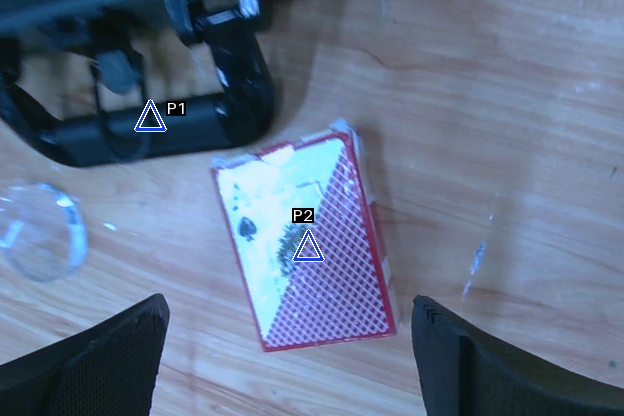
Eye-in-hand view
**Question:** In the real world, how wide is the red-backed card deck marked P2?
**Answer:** Roughly 65 millimetres

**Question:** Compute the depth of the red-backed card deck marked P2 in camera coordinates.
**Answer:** Roughly 195 millimetres

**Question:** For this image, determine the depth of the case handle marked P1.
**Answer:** Roughly 201 millimetres

